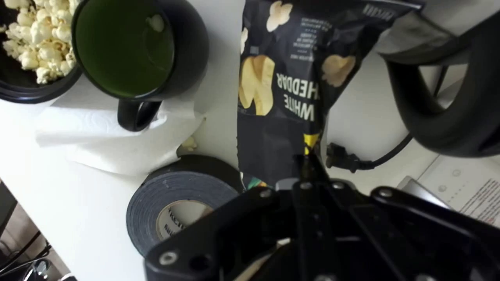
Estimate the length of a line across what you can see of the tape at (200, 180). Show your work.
True size ≈ 14.0 cm
Opposite edges: (127, 228), (226, 163)
Size in pixels = √((226 − 127)² + (228 − 163)²) = 118 px
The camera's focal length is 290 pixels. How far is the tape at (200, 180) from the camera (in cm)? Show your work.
Depth = focal length × true size ÷ size in pixels = 290 × 14.0 ÷ 118 = 34.4 cm
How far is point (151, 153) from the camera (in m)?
0.326
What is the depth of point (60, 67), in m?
0.319
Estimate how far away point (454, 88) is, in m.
0.308
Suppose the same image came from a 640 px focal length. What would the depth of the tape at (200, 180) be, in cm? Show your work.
Depth = focal length × true size ÷ size in pixels = 640 × 14.0 ÷ 118 = 75.9 cm
